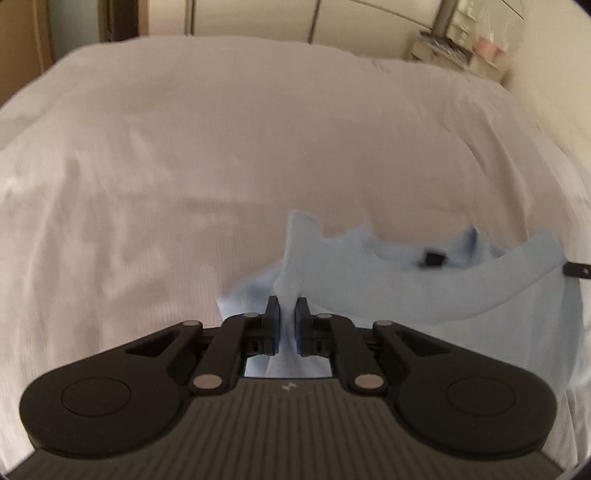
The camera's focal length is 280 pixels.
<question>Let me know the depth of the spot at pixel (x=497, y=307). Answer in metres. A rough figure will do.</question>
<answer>The depth is 0.25m.</answer>
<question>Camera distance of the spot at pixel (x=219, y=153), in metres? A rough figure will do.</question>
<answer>I'd say 0.32m.</answer>
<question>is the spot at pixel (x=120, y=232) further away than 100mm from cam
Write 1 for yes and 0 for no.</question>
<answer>1</answer>
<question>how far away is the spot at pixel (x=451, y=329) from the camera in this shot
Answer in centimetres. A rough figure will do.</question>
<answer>Close to 23cm.</answer>
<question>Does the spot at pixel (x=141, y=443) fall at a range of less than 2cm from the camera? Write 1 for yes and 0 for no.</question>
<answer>0</answer>
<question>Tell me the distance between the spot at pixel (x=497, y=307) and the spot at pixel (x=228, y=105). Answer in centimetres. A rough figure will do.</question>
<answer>That's roughly 47cm.</answer>
